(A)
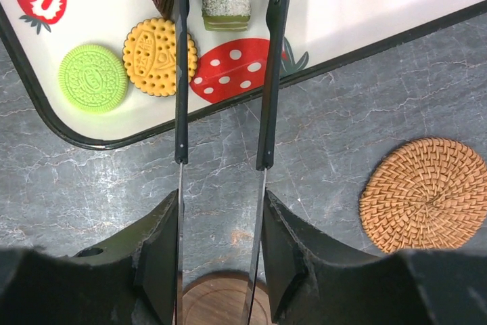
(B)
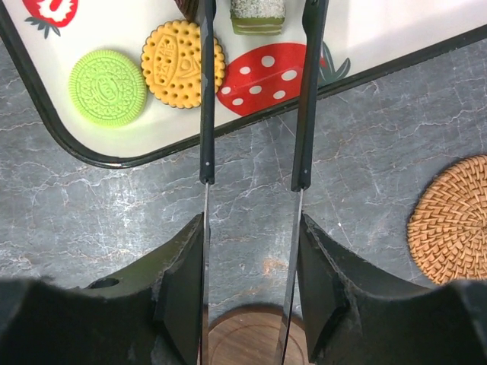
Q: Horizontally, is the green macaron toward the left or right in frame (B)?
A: Left
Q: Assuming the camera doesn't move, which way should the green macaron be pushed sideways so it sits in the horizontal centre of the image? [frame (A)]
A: Right
